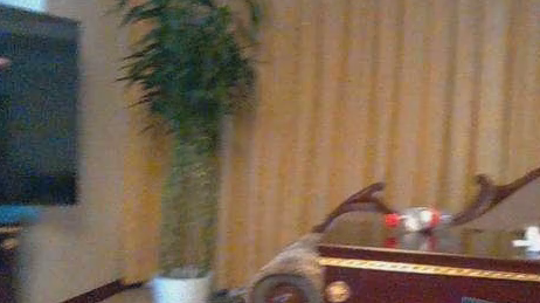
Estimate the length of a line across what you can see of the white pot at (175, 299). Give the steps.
True span ≈ 28.9 cm
Endpoints: (153, 301), (208, 297)
Apparent span = √((208 - 153)² + (301 - 297)²) = 55 px
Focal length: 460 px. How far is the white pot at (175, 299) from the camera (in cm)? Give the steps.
Depth = focal length · true span / apparent span = 460 · 28.9 / 55 = 241.7 cm
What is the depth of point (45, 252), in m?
2.561
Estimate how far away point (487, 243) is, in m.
1.062
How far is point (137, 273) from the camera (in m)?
3.254
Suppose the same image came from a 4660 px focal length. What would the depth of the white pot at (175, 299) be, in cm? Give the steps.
Depth = focal length · true span / apparent span = 4660 · 28.9 / 55 = 2448.6 cm
